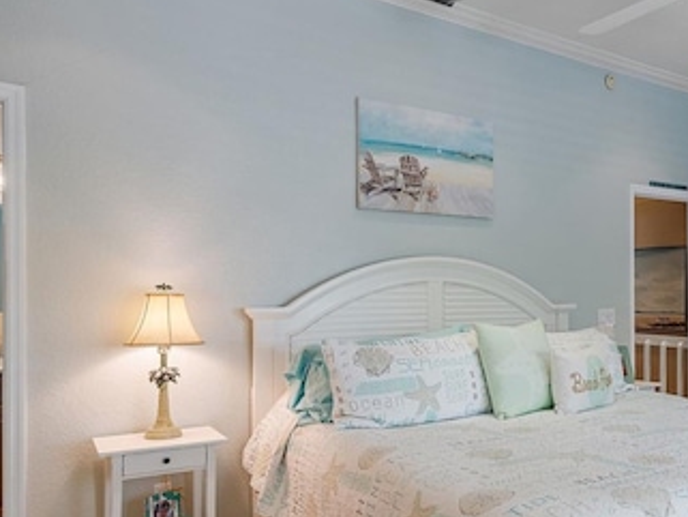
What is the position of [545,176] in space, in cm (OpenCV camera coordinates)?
(125, -51, 410)

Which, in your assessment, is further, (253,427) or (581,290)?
(581,290)

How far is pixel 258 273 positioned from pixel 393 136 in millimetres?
999

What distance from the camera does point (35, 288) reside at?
2.92 m

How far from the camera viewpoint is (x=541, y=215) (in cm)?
408

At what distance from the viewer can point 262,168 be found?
130 inches

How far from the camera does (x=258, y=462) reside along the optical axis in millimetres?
2992

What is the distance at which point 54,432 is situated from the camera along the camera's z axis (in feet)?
9.62

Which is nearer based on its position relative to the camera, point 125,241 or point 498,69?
point 125,241

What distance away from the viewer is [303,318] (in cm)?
328

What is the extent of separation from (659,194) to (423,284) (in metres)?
2.20

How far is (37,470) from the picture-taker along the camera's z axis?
9.55ft

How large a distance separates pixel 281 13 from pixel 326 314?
142 cm

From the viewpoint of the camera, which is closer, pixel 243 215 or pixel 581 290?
pixel 243 215

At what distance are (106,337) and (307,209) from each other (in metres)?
1.04

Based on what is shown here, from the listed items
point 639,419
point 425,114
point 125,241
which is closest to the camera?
point 639,419

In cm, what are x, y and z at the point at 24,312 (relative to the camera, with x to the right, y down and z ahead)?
(-119, 21, 289)

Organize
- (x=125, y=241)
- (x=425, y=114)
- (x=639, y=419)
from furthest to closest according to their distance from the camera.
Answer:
(x=425, y=114) > (x=125, y=241) > (x=639, y=419)

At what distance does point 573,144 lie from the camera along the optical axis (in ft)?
13.8

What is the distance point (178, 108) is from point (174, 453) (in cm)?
145

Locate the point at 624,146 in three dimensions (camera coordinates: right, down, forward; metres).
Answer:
(1.92, -0.77, 4.44)

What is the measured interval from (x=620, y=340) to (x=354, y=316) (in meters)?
2.01

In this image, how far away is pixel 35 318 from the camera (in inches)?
115
